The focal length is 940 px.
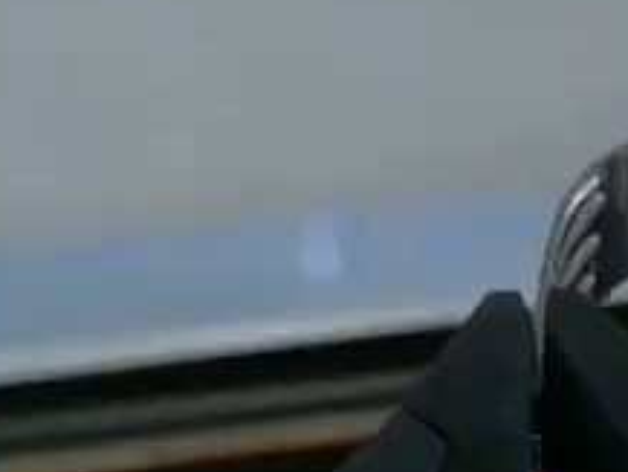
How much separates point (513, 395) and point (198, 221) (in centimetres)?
14.6

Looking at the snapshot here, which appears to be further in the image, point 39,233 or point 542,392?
point 39,233

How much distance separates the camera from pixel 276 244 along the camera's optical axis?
0.219 metres

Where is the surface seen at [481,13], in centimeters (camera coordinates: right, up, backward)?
(3.4, 4.5, -18.5)

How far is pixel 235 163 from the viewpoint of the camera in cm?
20.5

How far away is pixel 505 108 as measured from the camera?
0.659 feet

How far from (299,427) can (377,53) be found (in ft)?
0.323

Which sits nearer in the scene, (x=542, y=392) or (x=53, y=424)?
(x=542, y=392)

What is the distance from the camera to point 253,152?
20.4 cm

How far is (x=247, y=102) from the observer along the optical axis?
0.195 metres

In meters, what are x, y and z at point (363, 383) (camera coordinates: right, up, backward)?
(0.013, -0.035, -0.230)

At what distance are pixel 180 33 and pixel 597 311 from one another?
0.376 ft

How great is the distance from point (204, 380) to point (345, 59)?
0.088m

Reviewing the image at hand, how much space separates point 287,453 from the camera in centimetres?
25.0

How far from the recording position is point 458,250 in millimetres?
218

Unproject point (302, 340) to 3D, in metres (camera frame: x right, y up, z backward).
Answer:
(-0.002, -0.023, -0.217)

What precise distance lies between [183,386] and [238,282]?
0.104 feet

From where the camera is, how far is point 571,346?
8.5 centimetres

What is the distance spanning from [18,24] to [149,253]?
6.1cm

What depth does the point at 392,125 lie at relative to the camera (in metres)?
0.202
